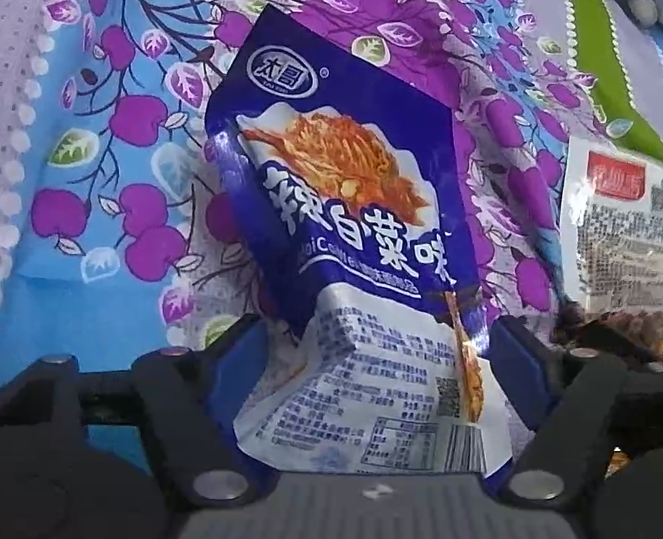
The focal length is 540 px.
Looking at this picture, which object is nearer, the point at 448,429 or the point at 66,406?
the point at 66,406

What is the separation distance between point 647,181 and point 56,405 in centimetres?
28.7

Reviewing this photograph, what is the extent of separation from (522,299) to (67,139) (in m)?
0.18

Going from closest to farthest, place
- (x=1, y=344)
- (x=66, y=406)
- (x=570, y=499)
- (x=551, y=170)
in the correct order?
(x=570, y=499) → (x=66, y=406) → (x=1, y=344) → (x=551, y=170)

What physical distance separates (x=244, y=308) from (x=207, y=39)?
11.6 centimetres

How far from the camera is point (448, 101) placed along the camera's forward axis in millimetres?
237

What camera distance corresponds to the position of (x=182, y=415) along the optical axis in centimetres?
8.1

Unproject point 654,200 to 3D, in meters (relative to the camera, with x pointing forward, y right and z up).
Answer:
(0.249, 0.172, 0.033)

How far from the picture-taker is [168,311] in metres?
0.16

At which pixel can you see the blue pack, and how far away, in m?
(353,239), 0.157 m

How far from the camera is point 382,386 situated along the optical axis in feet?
0.44

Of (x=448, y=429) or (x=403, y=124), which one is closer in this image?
(x=448, y=429)

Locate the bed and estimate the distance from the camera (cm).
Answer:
(24, 53), 13.4 cm

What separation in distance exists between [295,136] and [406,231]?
0.154 feet

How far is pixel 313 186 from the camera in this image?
160 mm

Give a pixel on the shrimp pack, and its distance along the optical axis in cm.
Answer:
[632,217], 24.1 cm

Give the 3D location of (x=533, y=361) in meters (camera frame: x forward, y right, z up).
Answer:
(0.107, 0.042, -0.020)

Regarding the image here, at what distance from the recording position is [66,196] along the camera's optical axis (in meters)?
0.16

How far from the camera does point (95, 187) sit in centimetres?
16.7

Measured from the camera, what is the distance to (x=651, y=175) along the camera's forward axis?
256 mm
